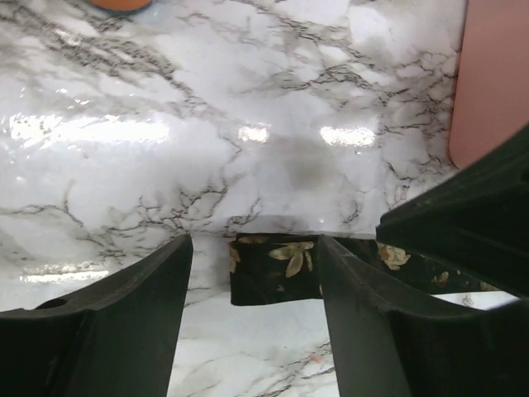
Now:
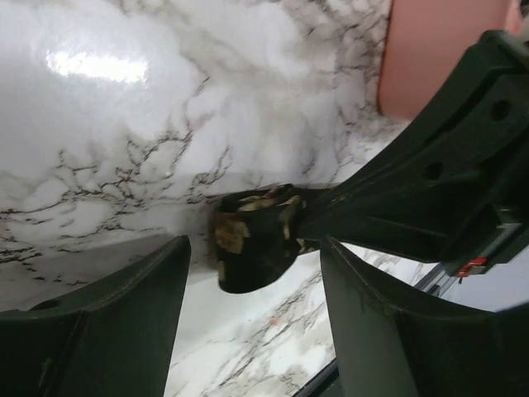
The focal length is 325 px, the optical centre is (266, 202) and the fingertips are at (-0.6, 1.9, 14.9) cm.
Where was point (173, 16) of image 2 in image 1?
[214, 114]
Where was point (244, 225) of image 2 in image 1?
[236, 252]
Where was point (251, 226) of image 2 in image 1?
[242, 254]
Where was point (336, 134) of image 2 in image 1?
[387, 188]
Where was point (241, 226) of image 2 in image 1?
[235, 252]
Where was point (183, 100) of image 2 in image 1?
[220, 166]
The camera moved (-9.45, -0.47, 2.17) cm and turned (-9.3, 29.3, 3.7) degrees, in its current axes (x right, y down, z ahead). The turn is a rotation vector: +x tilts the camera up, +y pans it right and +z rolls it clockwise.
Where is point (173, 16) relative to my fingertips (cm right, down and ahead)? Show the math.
Match in image 1: (214, 114)
Lens distortion: small
Without the rotation = (214, 114) rotated by (9.3, -29.3, -3.7) degrees = (-15, 30)
Shift in x = -15 − 173 = -188 px
Pixels from centre = -15 − 266 = -281 px
Depth = (focal length × move right − pixels from centre × move ahead) / shift = (325 × (-9.45) − (-281) × 2.17) / (-188) = (-3071.25 − (-609.77)) / (-188) = -2461.48 / (-188) = 13.1 cm
Right of the camera = (x − centre x) × depth / focal length = (173 − 266) × 13.1 / 325 = -3.7 cm
Down from the camera = (y − centre y) × depth / focal length = (16 − 202) × 13.1 / 325 = -7.5 cm
From the fingertips = (right, down, depth) − fingertips = (-3.7, -7.5, 13.1) − (-0.6, 1.9, 14.9) = (-3.1, -9.4, -1.8) cm
Between the fingers? no
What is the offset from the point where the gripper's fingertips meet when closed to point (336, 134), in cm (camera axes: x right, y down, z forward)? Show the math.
Match in image 1: (387, 188)
Lens distortion: small
Without the rotation = (387, 188) rotated by (9.3, -29.3, -3.7) degrees = (213, 133)
Shift in x = 213 − 336 = -123 px
Pixels from centre = 213 − 266 = -53 px
Depth = (focal length × move right − pixels from centre × move ahead) / shift = (325 × (-9.45) − (-53) × 2.17) / (-123) = (-3071.25 − (-115.01)) / (-123) = -2956.24 / (-123) = 24.0 cm
Right of the camera = (x − centre x) × depth / focal length = (336 − 266) × 24.0 / 325 = 5.2 cm
Down from the camera = (y − centre y) × depth / focal length = (134 − 202) × 24.0 / 325 = -5.0 cm
From the fingertips = (right, down, depth) − fingertips = (5.2, -5.0, 24.0) − (-0.6, 1.9, 14.9) = (5.8, -6.9, 9.1) cm
Between the fingers? no
